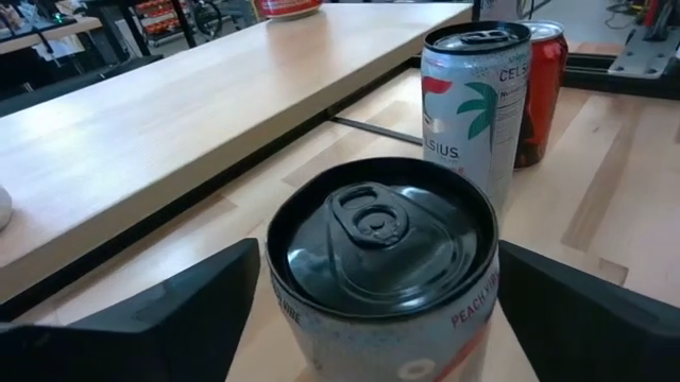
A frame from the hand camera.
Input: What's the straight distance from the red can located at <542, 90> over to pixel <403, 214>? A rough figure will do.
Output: About 26 centimetres.
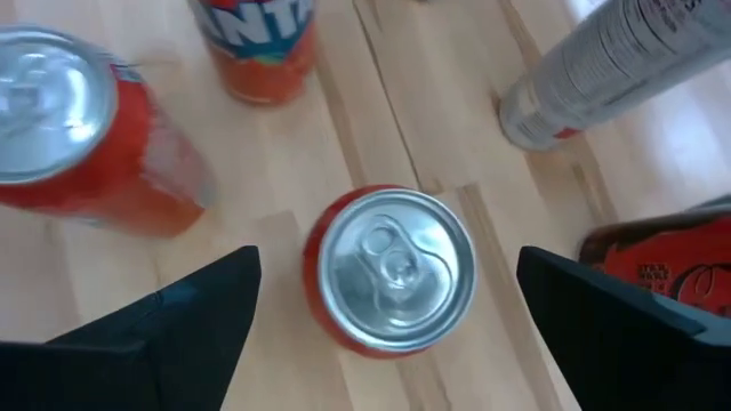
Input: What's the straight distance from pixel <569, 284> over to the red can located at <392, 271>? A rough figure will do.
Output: About 5 centimetres.
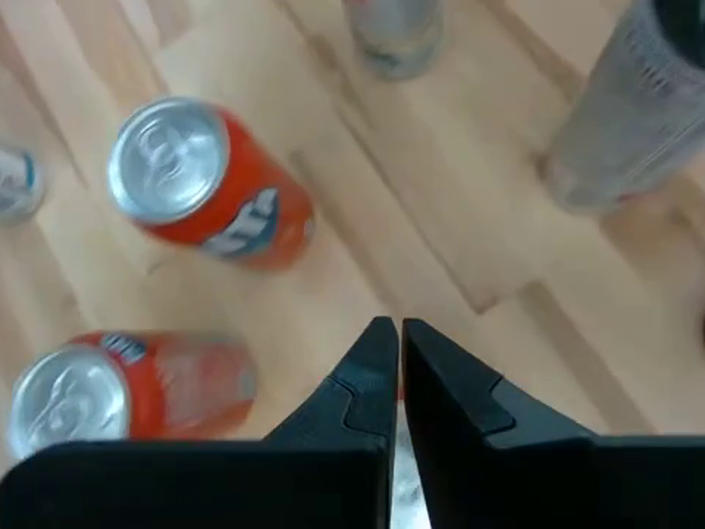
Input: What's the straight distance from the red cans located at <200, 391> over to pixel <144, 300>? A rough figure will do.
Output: About 12 centimetres.
